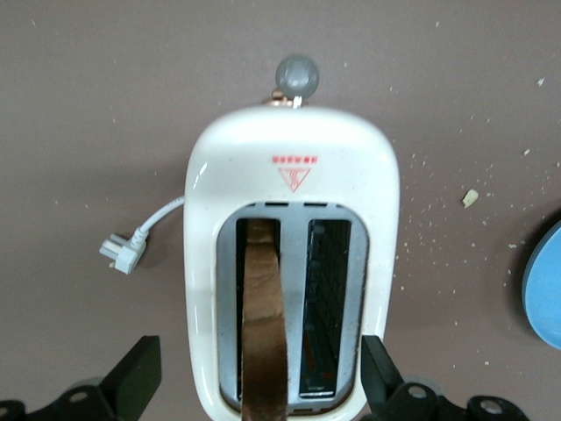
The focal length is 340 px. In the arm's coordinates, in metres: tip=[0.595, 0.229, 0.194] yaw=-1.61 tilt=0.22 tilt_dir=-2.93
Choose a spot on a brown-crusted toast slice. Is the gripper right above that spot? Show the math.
Brown-crusted toast slice: at (263, 325)
Where the gripper would land: (262, 342)
Error right in the picture ≈ 0.001 m
Error up in the picture ≈ 0.018 m
Picture right, in the arm's axes = (cos(yaw), sin(yaw)) = (cos(-1.61), sin(-1.61)) = (-0.039, -0.999)
Picture up, in the arm's axes = (-sin(yaw), cos(yaw)) = (0.999, -0.039)
Move = error right · picture right + error up · picture up = 0.001 · (-0.039, -0.999) + 0.018 · (0.999, -0.039) = (0.018, -0.002) m
New position = tip + move = (0.595, 0.229) + (0.018, -0.002) = (0.613, 0.227) m
Length of the move = √(0.018² + (-0.002)²) = 0.018 m
Lined up (within 0.02 m)? 0.018 < 0.02, so yes
